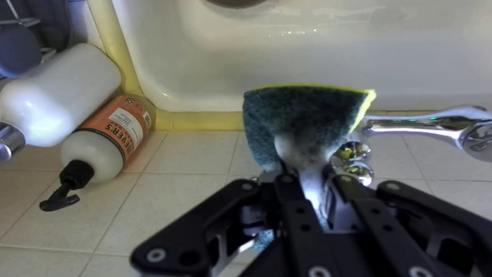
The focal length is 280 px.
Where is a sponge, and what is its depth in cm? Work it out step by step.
Position in the image: (303, 109)
Edge pixels: (243, 106), (336, 149)
Size in the image = sqrt((336 - 243)**2 + (149 - 106)**2) = 102 px
Real size ~ 5.4 cm
Depth = focal length * real size / size in the image = 280 * 5.4 / 102 = 14.8 cm
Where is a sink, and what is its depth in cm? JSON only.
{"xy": [346, 65], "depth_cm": 44.7}
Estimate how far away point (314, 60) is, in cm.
46.3
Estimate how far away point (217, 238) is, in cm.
9.9
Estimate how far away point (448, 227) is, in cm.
9.8
